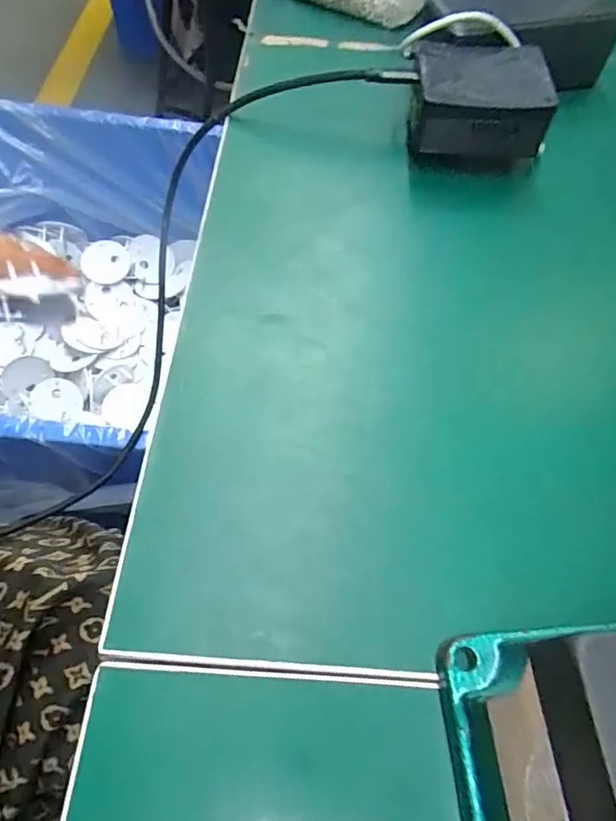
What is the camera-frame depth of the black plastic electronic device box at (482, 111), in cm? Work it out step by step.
Edges: (410, 104), (557, 104)
Physical size across the line of sight ≈ 9.0 cm
Apparent size = 557 - 410 = 147 px
Focal length ≈ 530 px
Depth = focal length · physical size / apparent size = 530 · 9.0 / 147 = 32.4 cm
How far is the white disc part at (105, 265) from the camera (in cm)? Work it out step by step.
Edges: (79, 262), (131, 262)
Physical size across the line of sight ≈ 7.1 cm
Apparent size = 131 - 79 = 52 px
Depth = focal length · physical size / apparent size = 530 · 7.1 / 52 = 72.4 cm
